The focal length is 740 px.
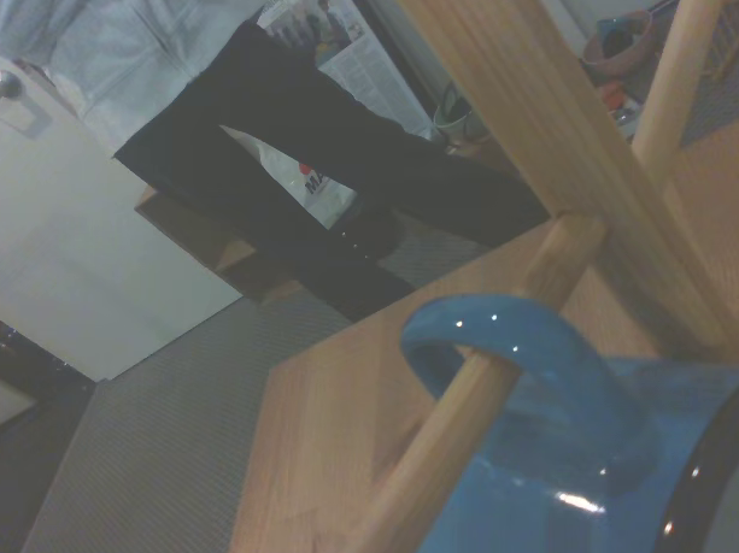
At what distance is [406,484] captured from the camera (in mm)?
119

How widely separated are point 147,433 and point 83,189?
0.829 meters

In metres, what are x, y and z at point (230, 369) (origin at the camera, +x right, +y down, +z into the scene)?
(-0.442, 0.297, 2.357)

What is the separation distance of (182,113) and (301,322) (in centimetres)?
99.1

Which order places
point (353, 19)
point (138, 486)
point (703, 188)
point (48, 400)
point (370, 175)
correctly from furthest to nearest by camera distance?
point (48, 400)
point (138, 486)
point (353, 19)
point (370, 175)
point (703, 188)

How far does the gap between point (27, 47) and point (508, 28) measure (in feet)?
4.183

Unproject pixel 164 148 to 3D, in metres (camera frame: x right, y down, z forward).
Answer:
(-0.380, -0.238, 1.379)

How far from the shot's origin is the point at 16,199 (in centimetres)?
246.7

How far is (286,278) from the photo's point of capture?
249.3cm

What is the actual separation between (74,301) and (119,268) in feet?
0.910

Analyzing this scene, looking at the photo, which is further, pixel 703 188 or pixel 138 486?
pixel 138 486

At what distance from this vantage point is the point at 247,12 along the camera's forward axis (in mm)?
1284

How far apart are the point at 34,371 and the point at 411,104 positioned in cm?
214.6

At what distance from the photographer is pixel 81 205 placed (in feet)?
8.101

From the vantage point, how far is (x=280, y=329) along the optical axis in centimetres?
230.2

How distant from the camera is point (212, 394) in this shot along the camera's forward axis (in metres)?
2.325

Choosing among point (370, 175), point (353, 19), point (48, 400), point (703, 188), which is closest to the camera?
point (703, 188)

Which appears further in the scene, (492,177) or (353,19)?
(353,19)

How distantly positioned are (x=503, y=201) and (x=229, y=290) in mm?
1394

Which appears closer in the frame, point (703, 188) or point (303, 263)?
point (703, 188)

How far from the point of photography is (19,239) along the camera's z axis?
257.9 cm

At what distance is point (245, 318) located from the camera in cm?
252.1

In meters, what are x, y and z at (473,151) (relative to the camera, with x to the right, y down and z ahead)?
(0.268, -0.325, 1.924)
